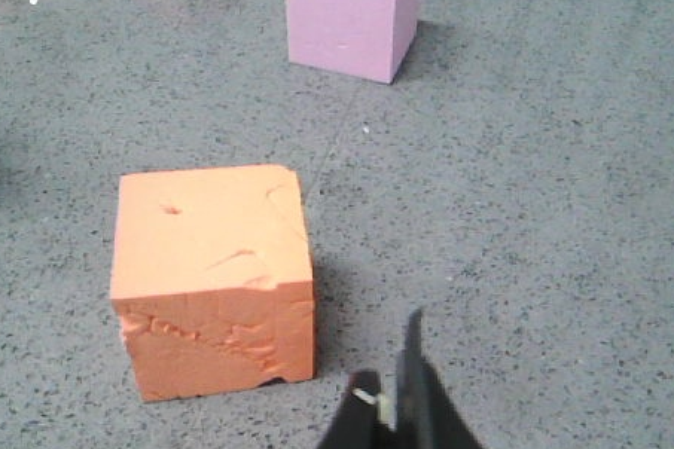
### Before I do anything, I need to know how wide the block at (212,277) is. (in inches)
2.4 inches.

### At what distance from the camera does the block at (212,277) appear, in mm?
236 millimetres.

